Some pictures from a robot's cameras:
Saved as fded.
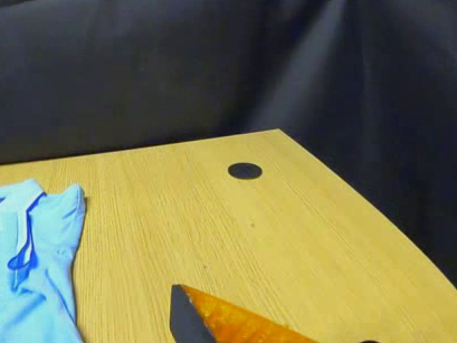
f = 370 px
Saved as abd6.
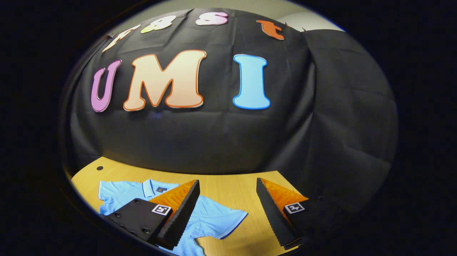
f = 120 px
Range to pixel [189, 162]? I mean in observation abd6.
The camera sees pixel [189, 162] at a depth of 0.458 metres.
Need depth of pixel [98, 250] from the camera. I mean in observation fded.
Pixel [98, 250] sits 0.385 metres from the camera.
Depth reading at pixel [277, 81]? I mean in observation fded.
The distance between the lens and pixel [277, 81] is 0.730 metres.
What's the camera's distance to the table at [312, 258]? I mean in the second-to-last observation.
The camera sees the table at [312, 258] at a depth of 0.407 metres.
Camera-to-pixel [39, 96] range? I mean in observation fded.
The range from the camera to pixel [39, 96] is 0.518 metres.
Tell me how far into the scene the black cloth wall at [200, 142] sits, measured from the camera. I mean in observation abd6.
Measured from the camera, the black cloth wall at [200, 142] is 0.447 metres away.
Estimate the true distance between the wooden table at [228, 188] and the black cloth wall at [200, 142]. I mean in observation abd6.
The real-world distance between the wooden table at [228, 188] and the black cloth wall at [200, 142] is approximately 0.240 metres.
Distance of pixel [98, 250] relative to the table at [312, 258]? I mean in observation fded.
The actual distance between the table at [312, 258] and pixel [98, 250] is close to 0.251 metres.
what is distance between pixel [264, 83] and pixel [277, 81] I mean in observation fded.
The distance from pixel [264, 83] to pixel [277, 81] is 0.035 metres.
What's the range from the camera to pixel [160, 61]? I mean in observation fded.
The depth of pixel [160, 61] is 0.583 metres.
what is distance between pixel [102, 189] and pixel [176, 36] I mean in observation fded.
The vector from pixel [102, 189] to pixel [176, 36] has a length of 0.321 metres.
